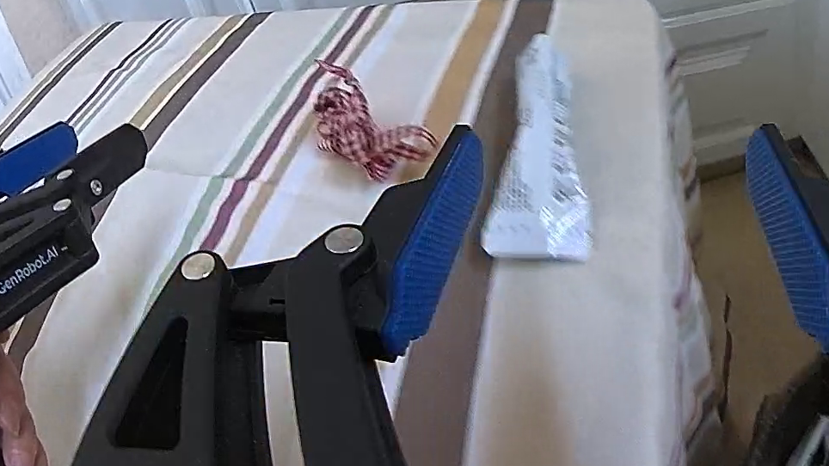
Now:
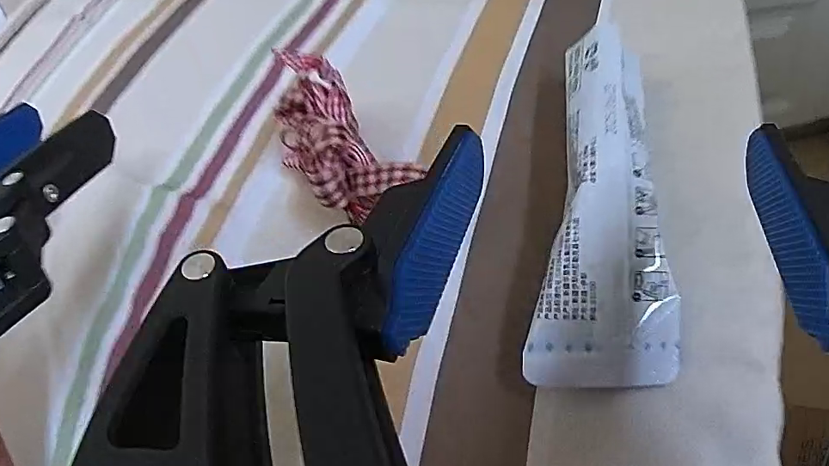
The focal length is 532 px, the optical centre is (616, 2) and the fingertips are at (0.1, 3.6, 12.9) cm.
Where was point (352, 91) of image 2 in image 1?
[365, 101]
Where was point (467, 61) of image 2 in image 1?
[447, 80]
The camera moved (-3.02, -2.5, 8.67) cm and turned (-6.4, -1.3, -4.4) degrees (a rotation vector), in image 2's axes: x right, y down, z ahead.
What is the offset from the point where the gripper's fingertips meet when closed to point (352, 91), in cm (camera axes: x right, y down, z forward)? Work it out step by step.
Same point in image 1: (365, 101)
Lens distortion: large, but it mostly cancels out here
Corrected for the turn = (365, 101) rotated by (6.4, 1.3, 4.4) degrees = (378, 21)
Parallax in y = 21 - 91 = -70 px
Pixels from centre = 21 - 2 = 19 px
Depth = (focal length · move down - pixels from centre · move ahead) / parallax = (532 · (-2.5) - 19 · 8.67) / (-70) = (-1330 - 164.73) / (-70) = -1494.73 / (-70) = 21.4 cm
Right of the camera ≈ -11.8 cm
Down from the camera ≈ 4.0 cm
Offset = (right, down, depth) - fingertips = (-11.8, 4.0, 21.4) - (0.1, 3.6, 12.9) = (-11.9, 0.4, 8.5) cm
Between the fingers? no
